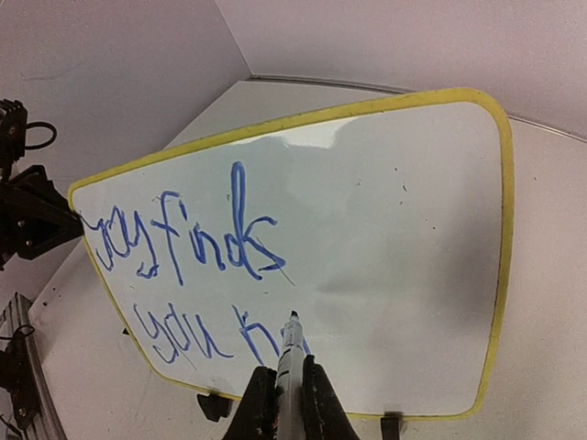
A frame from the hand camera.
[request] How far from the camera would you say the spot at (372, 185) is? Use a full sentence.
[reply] The depth of the spot at (372, 185) is 136 mm.
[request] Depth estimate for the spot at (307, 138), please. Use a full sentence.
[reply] The distance from the camera to the spot at (307, 138) is 138 mm.
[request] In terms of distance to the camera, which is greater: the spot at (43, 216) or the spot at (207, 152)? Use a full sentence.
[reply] Between the spot at (207, 152) and the spot at (43, 216), the one that lies farther from the camera is the spot at (43, 216).
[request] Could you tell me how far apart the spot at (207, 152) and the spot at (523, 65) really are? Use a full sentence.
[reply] The estimated distance from the spot at (523, 65) to the spot at (207, 152) is 427 mm.
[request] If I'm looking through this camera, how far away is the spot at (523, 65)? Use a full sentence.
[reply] The spot at (523, 65) has a depth from the camera of 307 mm.
